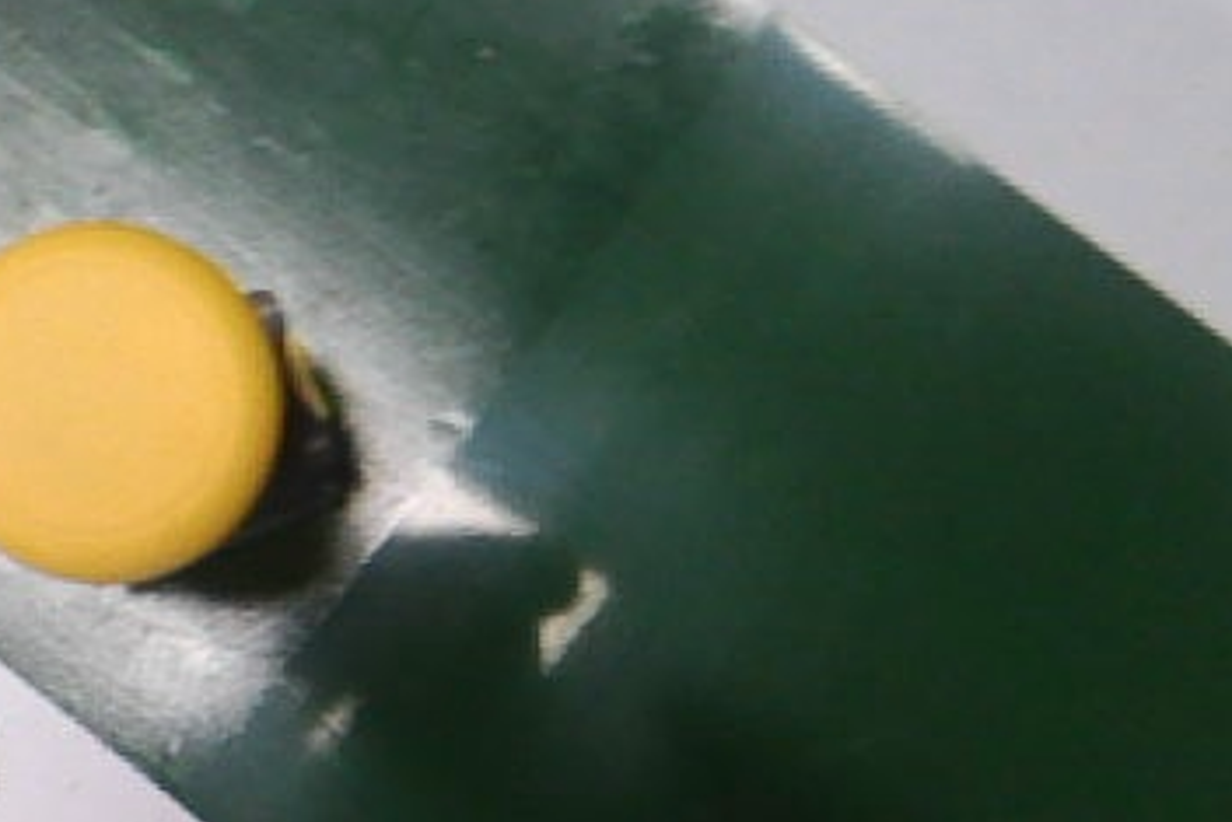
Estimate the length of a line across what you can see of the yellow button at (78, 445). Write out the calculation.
Actual span ≈ 3.2 cm
Edge pixels: (22, 559), (179, 246)
Span in pixels = sqrt((179 - 22)^2 + (559 - 246)^2) = 350 px
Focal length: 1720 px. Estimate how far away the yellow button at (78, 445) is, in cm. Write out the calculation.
Distance from the camera = focal length * actual span / span in pixels = 1720 * 3.2 / 350 = 15.7 cm
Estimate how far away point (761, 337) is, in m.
0.245
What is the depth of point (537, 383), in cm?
24.7
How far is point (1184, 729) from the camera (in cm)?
24.1
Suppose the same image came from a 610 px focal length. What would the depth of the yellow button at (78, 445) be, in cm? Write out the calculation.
Distance from the camera = focal length * actual span / span in pixels = 610 * 3.2 / 350 = 5.6 cm
